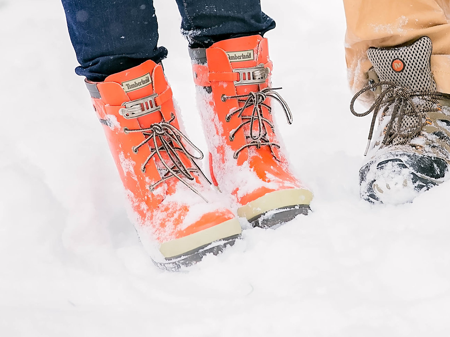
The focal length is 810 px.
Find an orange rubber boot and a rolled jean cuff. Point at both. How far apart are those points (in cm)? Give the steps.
Orange rubber boot: pixel (160, 169), depth ≈ 93.5 cm
Rolled jean cuff: pixel (117, 64), depth ≈ 92.0 cm
Difference in the image plane ≈ 13.0 cm
Depth difference = 93.5 - 92.0 = 1.5 cm
Distance = sqrt(difference in the image plane^2 + depth difference^2) = sqrt(13.0^2 + 1.5^2) = 13.1 cm
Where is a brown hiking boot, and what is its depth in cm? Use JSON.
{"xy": [409, 126], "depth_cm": 101.9}
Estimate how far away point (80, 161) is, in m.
1.05
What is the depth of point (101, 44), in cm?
90.0
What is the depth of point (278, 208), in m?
0.92
